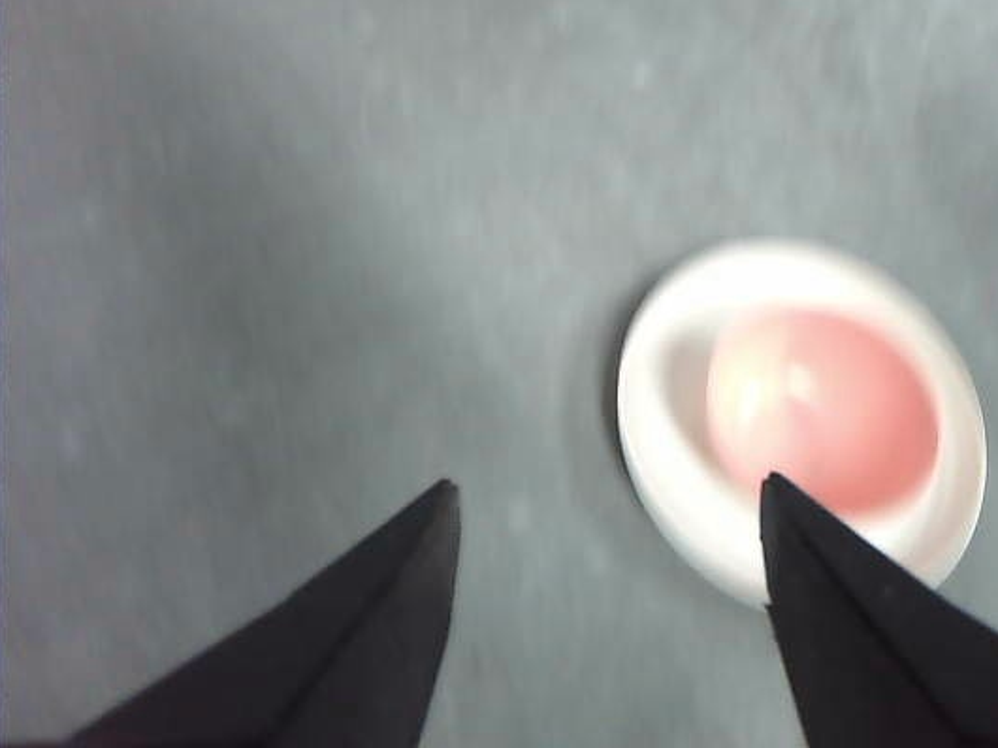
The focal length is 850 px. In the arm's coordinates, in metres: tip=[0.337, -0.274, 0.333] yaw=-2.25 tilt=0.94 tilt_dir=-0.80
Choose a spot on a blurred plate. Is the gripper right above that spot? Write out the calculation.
Blurred plate: at (654, 409)
Spot straight below the gripper: (501, 733)
Gap right in the image ≈ 0.069 m
Gap up in the image ≈ 0.151 m
Image right, in the arm's axes = (cos(yaw), sin(yaw)) = (cos(-2.25), sin(-2.25)) = (-0.628, -0.778)
Image up, in the arm's axes = (-sin(yaw), cos(yaw)) = (0.778, -0.628)
Move = gap right × image right + gap up × image up = 0.069 × (-0.628, -0.778) + 0.151 × (0.778, -0.628) = (0.074, -0.149) m
Goal = tip + move = (0.337, -0.274) + (0.074, -0.149) = (0.411, -0.423) m
Length of the move = √(0.074² + (-0.149)²) = 0.166 m
Lined up (within 0.02 m)? 0.166 ≥ 0.02, so no
